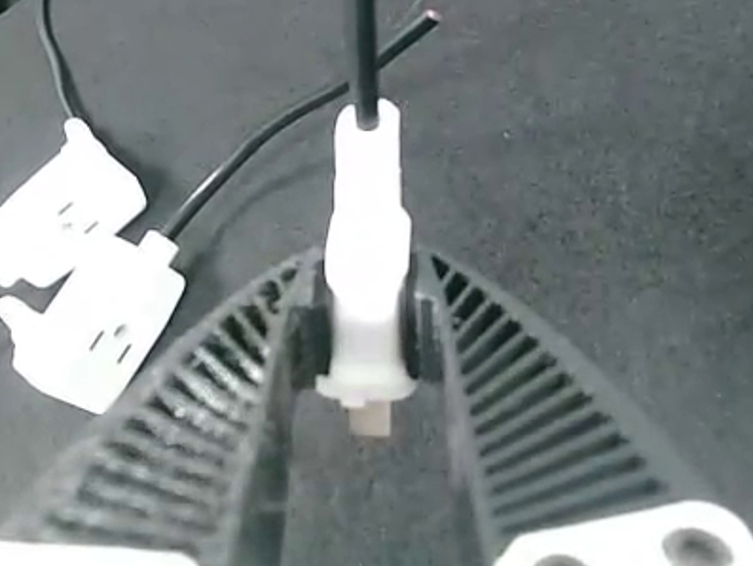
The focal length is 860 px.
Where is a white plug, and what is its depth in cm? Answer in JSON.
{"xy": [80, 348], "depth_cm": 25.1}
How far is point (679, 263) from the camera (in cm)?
20.3
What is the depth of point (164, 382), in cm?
9.9
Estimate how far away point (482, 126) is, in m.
0.249
